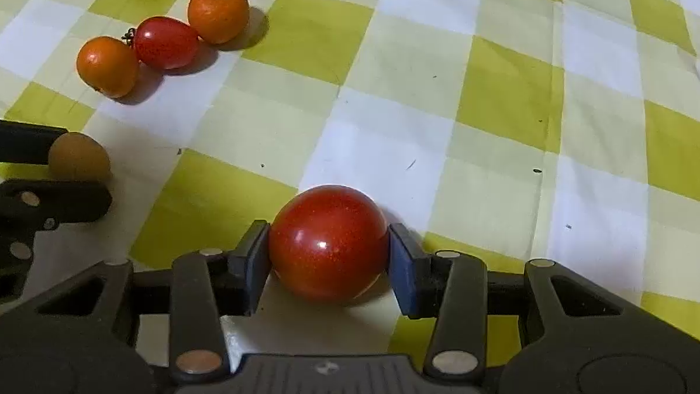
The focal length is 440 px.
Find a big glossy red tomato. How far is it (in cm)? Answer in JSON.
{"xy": [327, 243], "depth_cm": 12.3}
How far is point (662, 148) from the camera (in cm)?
18.9
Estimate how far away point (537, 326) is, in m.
0.068
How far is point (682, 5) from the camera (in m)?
0.244
